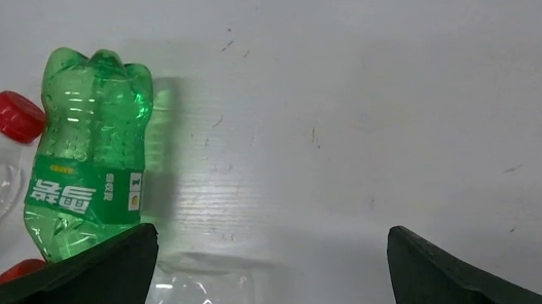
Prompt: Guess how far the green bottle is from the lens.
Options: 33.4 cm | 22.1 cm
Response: 22.1 cm

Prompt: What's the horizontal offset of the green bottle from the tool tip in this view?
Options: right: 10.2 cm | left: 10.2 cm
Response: left: 10.2 cm

